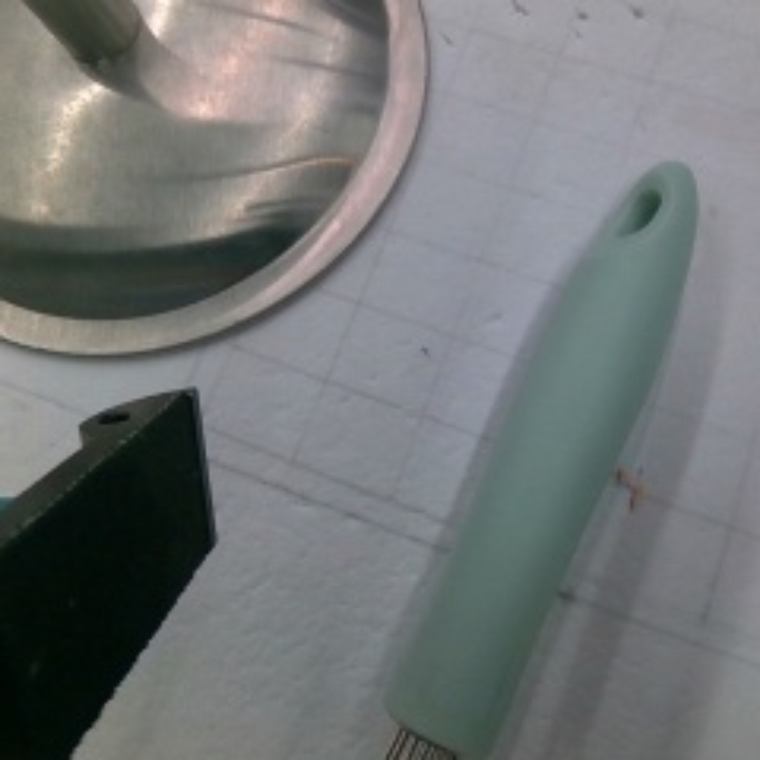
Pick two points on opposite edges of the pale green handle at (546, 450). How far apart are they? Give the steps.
Real span ≈ 2.4 cm
Endpoints: (501, 431), (609, 477)
Span in pixels = sqrt((609 - 501)^2 + (477 - 431)^2) = 117 px
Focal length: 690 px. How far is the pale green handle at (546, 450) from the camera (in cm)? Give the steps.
Depth = focal length * real span / span in pixels = 690 * 2.4 / 117 = 14.2 cm
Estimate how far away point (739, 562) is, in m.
0.142
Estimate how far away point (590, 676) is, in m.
0.138
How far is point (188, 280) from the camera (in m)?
0.159
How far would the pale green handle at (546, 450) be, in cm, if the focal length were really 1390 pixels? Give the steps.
Depth = focal length * real span / span in pixels = 1390 * 2.4 / 117 = 28.5 cm
